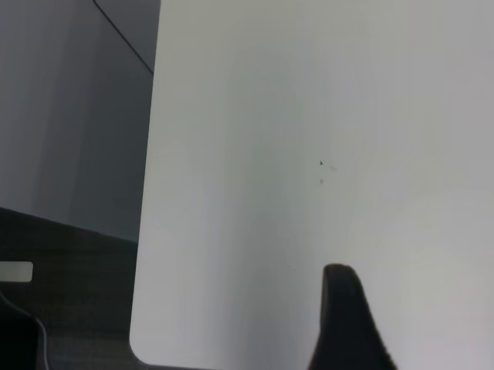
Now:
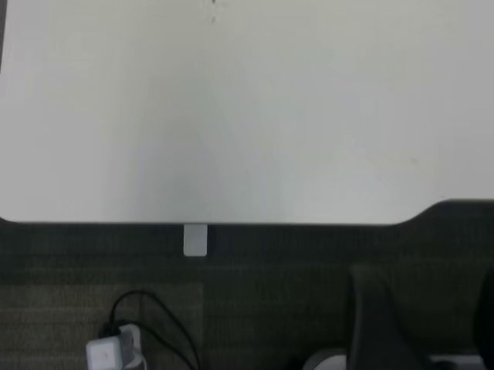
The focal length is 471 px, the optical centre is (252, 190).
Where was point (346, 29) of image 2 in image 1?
[451, 190]
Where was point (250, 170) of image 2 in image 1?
hidden
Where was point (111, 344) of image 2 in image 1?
out of view
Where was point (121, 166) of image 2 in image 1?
[241, 318]
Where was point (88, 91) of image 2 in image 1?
[213, 248]
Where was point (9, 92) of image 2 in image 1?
[149, 249]
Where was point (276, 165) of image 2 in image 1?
[384, 324]
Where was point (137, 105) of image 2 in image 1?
[254, 261]
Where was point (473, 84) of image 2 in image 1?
out of view
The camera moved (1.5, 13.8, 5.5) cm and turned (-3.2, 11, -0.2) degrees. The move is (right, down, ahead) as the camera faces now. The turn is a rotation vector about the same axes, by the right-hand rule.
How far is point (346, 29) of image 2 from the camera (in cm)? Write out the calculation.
Same point in image 1: (451, 190)
Lens distortion: small
With the camera's turn undone = (451, 190) rotated by (3.2, -11, 0.2) degrees = (352, 165)
Parallax in y = 165 − 29 = 136 px
Pixels from centre = 165 − 190 = -25 px
Depth = (focal length × move down − pixels from centre × move ahead) ÷ parallax = (471 × 13.8 − (-25) × 5.5) ÷ 136 = (6499.8 − (-137.5)) ÷ 136 = 6637.3 ÷ 136 = 48.8 cm
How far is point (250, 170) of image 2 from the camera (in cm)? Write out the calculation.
Same point in image 1: hidden, so can't triangulate
Depth by eye ≈ 46.8 cm
